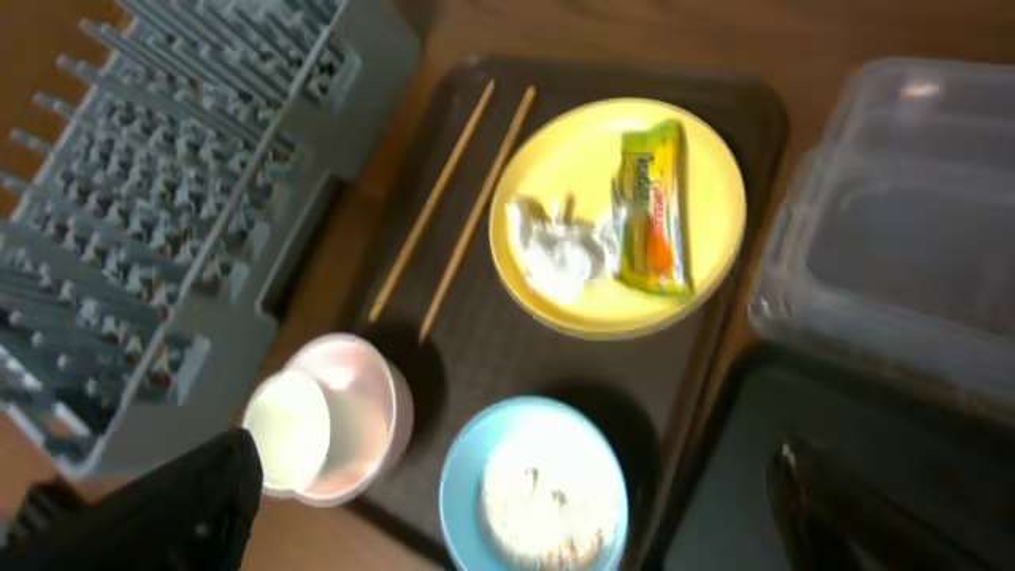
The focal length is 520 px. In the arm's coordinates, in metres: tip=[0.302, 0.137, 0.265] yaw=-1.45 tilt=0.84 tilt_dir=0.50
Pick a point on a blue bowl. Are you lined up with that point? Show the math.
Blue bowl: pixel (540, 492)
Where the gripper would land if it went straight down: (660, 467)
Error right in the image ≈ -0.079 m
Error up in the image ≈ -0.018 m
Image right, in the arm's axes = (cos(yaw), sin(yaw)) = (cos(-1.45), sin(-1.45)) = (0.121, -0.993)
Image up, in the arm's axes = (-sin(yaw), cos(yaw)) = (0.993, 0.121)
Move = error right × image right + error up × image up = -0.079 × (0.121, -0.993) + (-0.018) × (0.993, 0.121) = (-0.027, 0.076) m
New position = tip + move = (0.302, 0.137) + (-0.027, 0.076) = (0.275, 0.213) m
Distance to move = √((-0.027)² + 0.076²) = 0.081 m
Lined up (within 0.02 m)? 0.081 ≥ 0.02, so no
